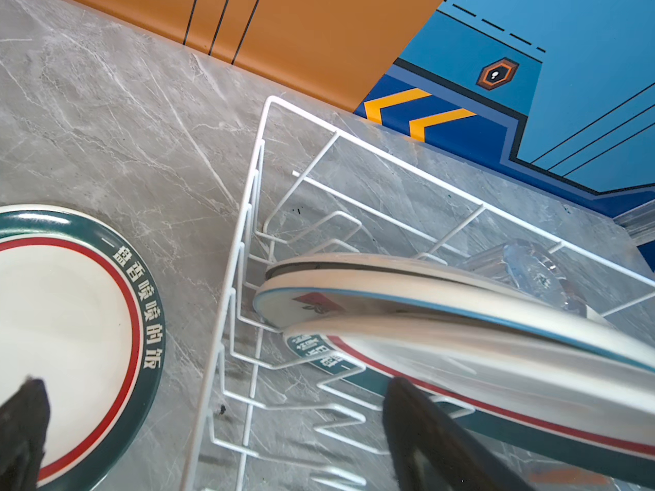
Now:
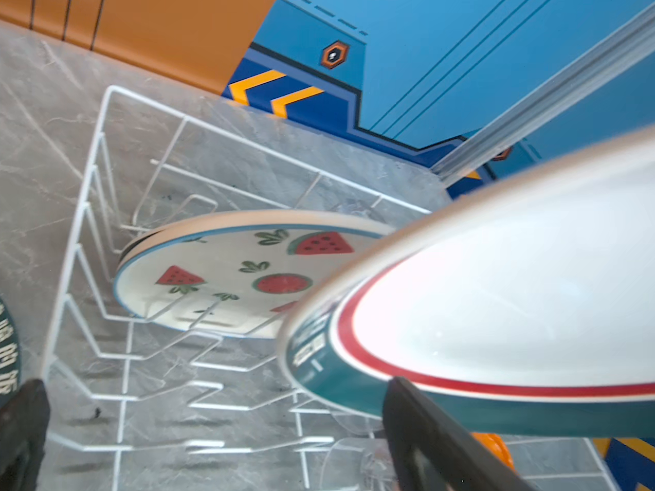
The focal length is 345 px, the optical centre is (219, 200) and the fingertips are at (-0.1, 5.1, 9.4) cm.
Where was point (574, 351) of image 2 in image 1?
out of view
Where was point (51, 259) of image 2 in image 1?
[191, 253]
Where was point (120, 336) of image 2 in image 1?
[248, 340]
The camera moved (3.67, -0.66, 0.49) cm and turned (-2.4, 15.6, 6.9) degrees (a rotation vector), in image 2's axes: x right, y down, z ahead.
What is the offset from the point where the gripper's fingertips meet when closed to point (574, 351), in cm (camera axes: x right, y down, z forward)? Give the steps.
Same point in image 1: out of view, so can't triangulate
Estimated depth ≈ 13.0 cm
Right of the camera ≈ 13.4 cm
Down from the camera ≈ 5.3 cm
From the fingertips = (right, down, depth) - fingertips = (13.4, 5.3, 13.0) - (-0.1, 5.1, 9.4) = (13.5, 0.2, 3.6) cm
Between the fingers? no
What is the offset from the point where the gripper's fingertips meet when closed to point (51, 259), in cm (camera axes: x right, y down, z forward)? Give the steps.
Same point in image 1: (191, 253)
Lens distortion: small
Without the rotation = (191, 253) rotated by (2.4, -15.6, -6.9) degrees = (99, 250)
Shift in x = 99 - 51 = 48 px
Pixels from centre = 99 - 219 = -120 px
Depth = (focal length × move right - pixels from centre × move ahead) / shift = (345 × 3.67 - (-120) × 0.49) / 48 = (1266.15 - (-58.8)) / 48 = 1324.95 / 48 = 27.6 cm
Right of the camera ≈ -13.4 cm
Down from the camera ≈ 4.4 cm
From the fingertips = (right, down, depth) - fingertips = (-13.4, 4.4, 27.6) - (-0.1, 5.1, 9.4) = (-13.3, -0.7, 18.2) cm
Between the fingers? no
